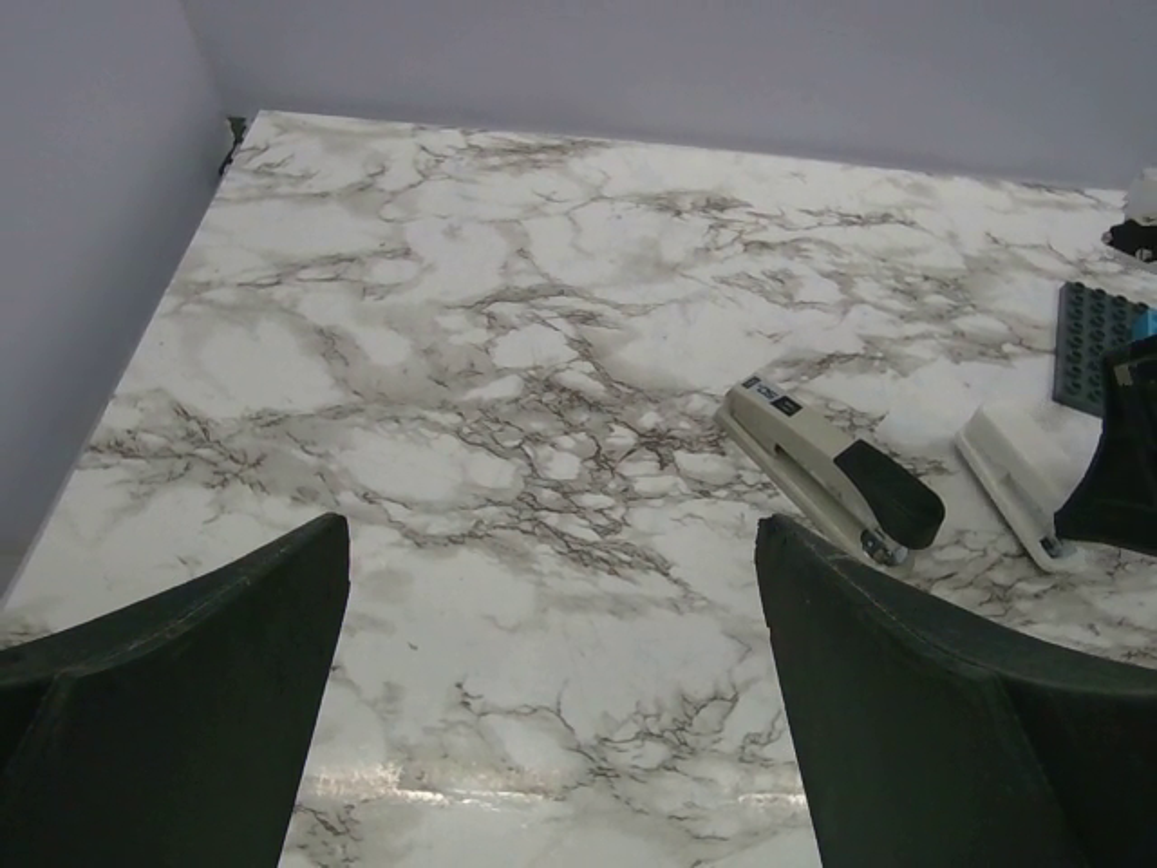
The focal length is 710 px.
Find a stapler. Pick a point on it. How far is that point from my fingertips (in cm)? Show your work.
Where the fingertips would meet: at (552, 531), depth ~ 14.9 cm
Stapler: at (857, 496), depth ~ 39.9 cm
Ahead = object depth - fingertip depth = 39.9 - 14.9 = 25.0 cm
Right of the fingertips ~ 16.1 cm
Down from the fingertips ~ 1.2 cm
Distance = sqrt(ahead**2 + right**2 + down**2) = sqrt(25.0**2 + 16.1**2 + 1.2**2) = 29.8 cm
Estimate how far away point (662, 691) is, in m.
0.373
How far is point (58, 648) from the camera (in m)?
0.080
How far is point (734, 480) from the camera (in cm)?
44.8
